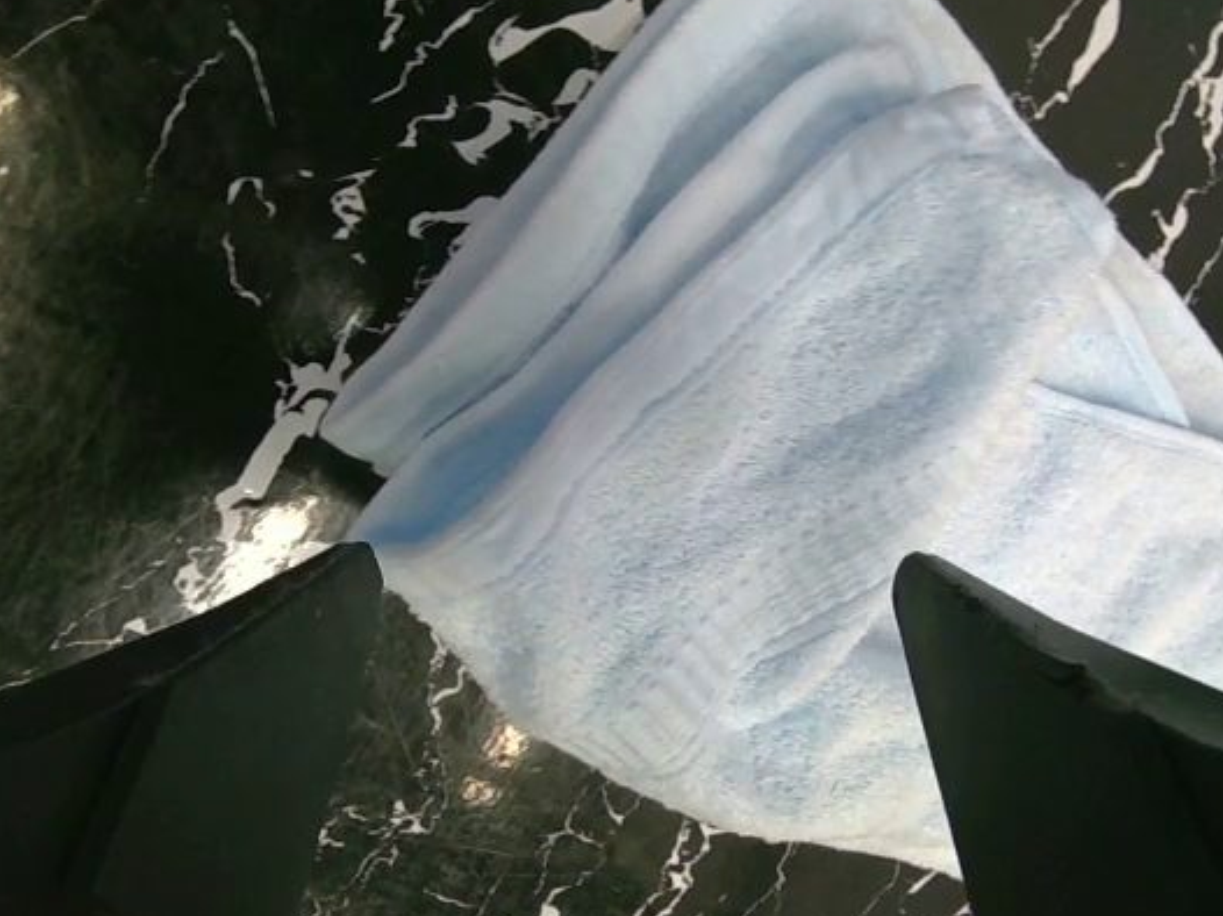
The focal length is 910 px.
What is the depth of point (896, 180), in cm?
17.6
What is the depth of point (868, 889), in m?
0.309
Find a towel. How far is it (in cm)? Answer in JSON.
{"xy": [796, 328], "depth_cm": 18.4}
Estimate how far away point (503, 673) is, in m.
0.181
